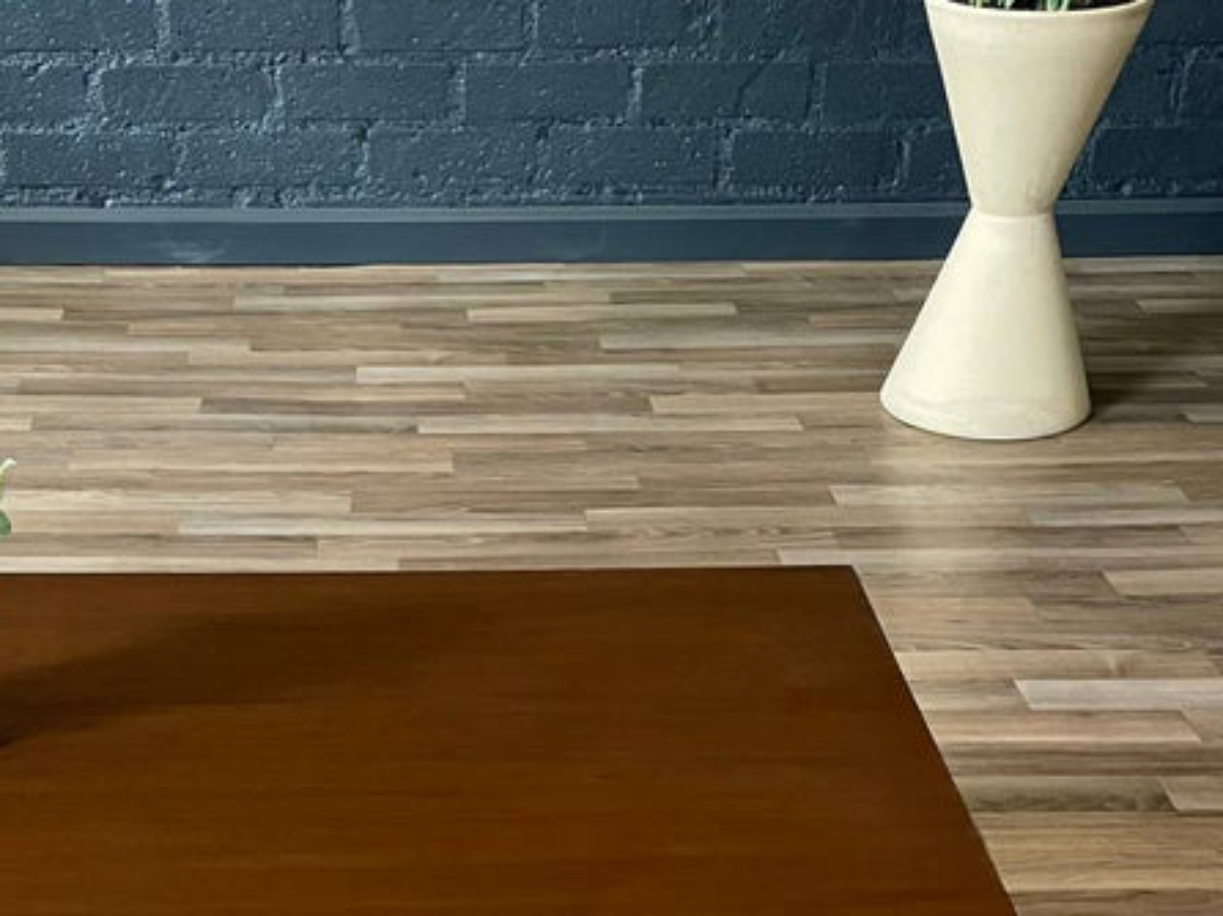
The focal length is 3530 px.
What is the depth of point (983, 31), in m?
4.458
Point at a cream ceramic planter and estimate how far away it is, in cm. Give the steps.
Pixel: (1013, 226)
Edges: (974, 434), (1046, 12)
Apparent size = √((1046 − 974)² + (434 − 12)²) = 428 px
Physical size ≈ 56.8 cm
Distance from the camera = focal length × physical size / apparent size = 3530 × 56.8 / 428 = 468.5 cm
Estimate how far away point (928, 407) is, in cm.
483.4
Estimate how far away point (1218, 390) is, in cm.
498.2
